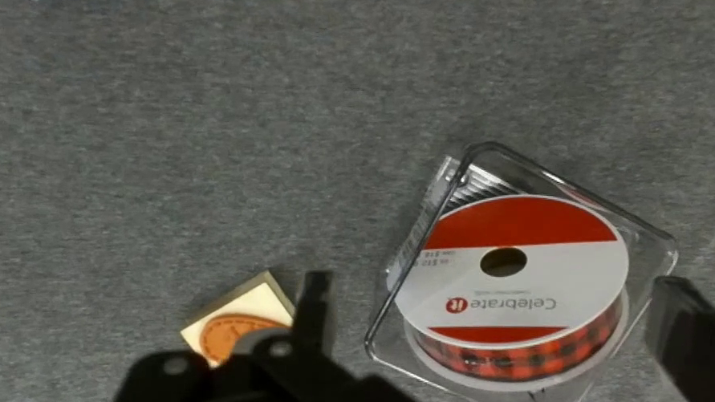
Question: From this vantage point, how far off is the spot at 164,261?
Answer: About 12.0 inches

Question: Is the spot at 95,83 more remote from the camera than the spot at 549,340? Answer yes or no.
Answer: Yes

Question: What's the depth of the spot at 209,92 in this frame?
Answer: About 11.1 inches

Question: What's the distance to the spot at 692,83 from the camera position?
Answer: About 11.5 inches

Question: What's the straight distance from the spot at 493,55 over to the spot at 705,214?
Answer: About 5.9 inches

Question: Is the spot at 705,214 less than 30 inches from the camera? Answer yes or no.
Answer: Yes

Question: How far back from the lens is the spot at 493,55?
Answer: About 11.2 inches

